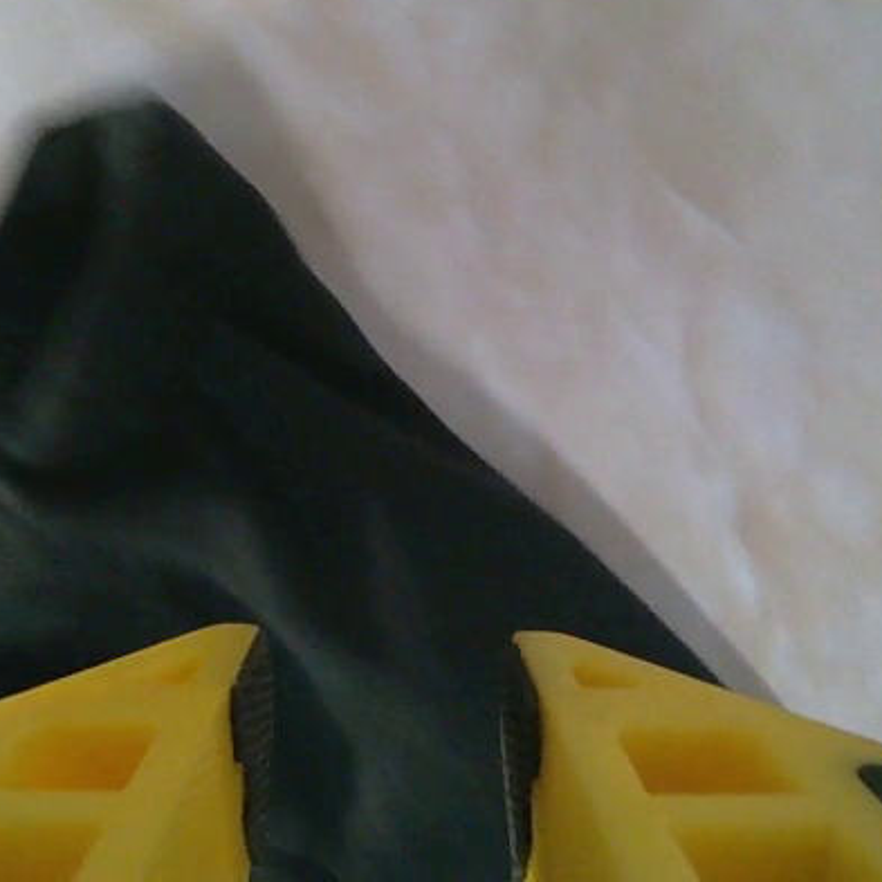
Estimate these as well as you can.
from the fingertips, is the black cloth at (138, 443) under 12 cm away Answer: Yes.
